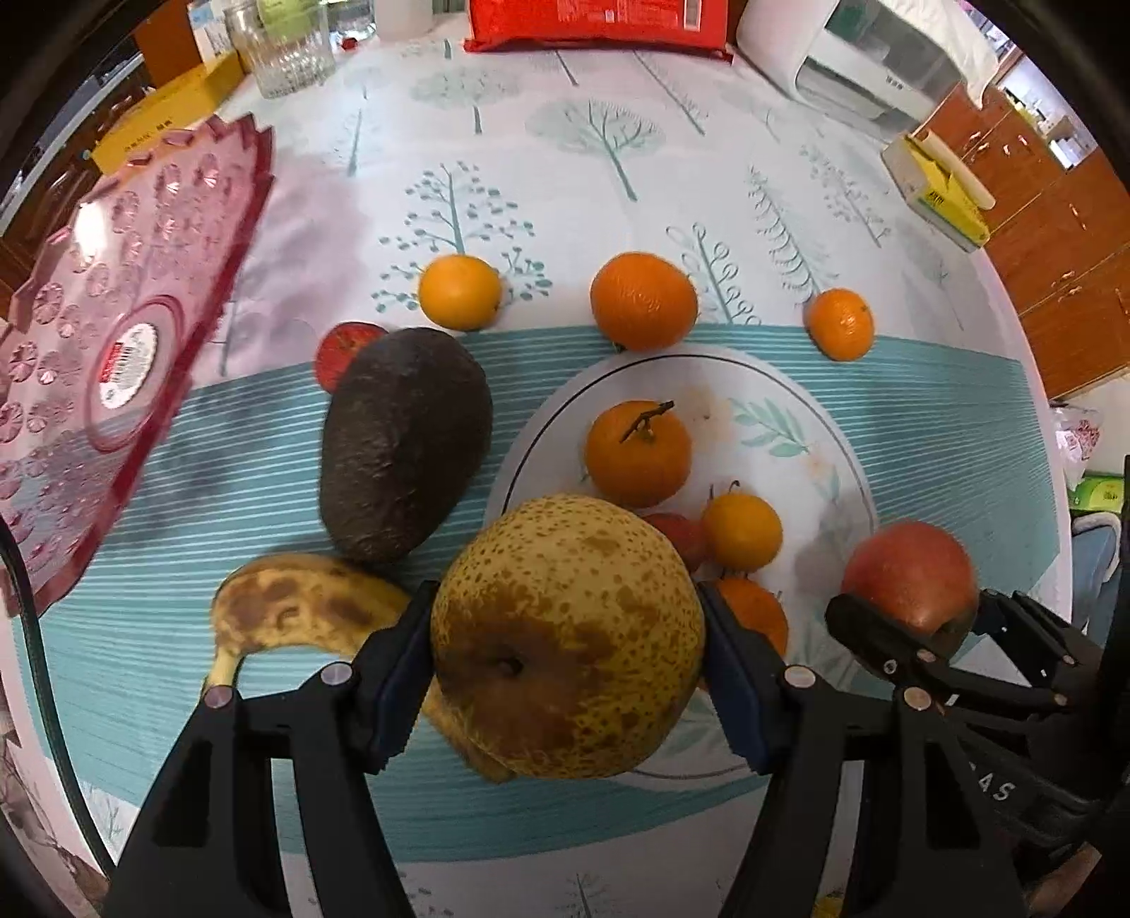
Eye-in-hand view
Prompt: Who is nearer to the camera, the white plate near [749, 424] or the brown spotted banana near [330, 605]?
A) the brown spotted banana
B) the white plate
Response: A) the brown spotted banana

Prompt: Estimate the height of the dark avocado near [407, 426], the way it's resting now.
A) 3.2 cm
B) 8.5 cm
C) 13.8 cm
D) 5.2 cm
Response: D) 5.2 cm

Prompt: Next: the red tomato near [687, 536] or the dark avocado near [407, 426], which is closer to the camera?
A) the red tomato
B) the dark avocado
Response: B) the dark avocado

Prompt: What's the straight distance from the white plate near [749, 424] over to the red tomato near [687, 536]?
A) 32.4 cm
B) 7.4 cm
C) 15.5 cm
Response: B) 7.4 cm

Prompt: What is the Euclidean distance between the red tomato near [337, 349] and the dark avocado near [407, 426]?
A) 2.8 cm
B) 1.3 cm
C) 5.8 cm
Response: C) 5.8 cm

